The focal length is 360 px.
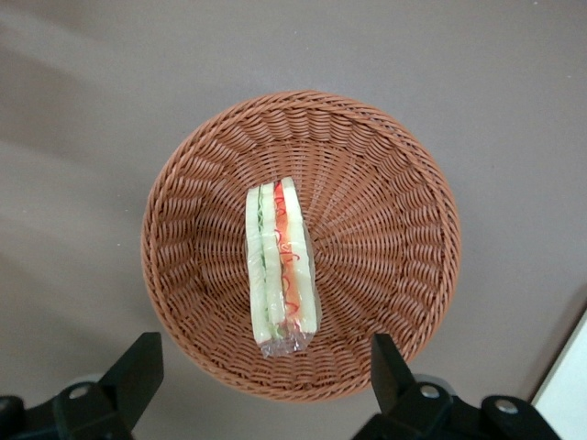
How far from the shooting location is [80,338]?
398 millimetres

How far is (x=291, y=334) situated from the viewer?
0.850ft

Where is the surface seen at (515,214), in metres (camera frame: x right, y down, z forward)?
(0.233, -0.010, 0.374)

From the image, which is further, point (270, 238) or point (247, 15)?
point (247, 15)

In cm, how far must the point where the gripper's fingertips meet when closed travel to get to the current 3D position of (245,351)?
22.1

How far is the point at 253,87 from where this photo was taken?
356 mm

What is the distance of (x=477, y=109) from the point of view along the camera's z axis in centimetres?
35.8

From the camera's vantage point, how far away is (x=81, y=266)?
38.6 centimetres

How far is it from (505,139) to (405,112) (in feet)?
0.353

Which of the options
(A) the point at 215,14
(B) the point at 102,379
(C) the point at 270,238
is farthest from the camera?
(A) the point at 215,14

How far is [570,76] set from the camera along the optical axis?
13.90 inches

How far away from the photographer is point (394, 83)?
355mm

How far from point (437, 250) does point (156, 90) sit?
31.7 cm

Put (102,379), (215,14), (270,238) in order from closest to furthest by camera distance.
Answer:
(102,379) < (270,238) < (215,14)

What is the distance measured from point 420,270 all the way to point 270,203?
16.2cm

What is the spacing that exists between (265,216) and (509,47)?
0.964 feet

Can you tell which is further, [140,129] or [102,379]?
[140,129]

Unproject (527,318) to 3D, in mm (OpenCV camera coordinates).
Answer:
(257, 104, 392)

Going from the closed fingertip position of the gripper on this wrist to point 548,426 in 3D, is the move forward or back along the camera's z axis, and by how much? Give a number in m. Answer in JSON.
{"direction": "back", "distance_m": 0.074}

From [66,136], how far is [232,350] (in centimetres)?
27.9

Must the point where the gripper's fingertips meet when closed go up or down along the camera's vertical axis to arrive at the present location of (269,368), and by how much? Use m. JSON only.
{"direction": "down", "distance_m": 0.094}

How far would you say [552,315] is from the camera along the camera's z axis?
391 millimetres

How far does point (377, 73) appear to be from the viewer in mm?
354

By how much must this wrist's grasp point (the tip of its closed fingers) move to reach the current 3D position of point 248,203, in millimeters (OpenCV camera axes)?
(-32, -72, 164)

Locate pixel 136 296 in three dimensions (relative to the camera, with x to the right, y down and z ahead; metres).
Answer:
(-0.176, 0.079, 0.390)

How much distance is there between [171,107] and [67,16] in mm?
130

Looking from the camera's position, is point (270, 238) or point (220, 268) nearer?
point (270, 238)
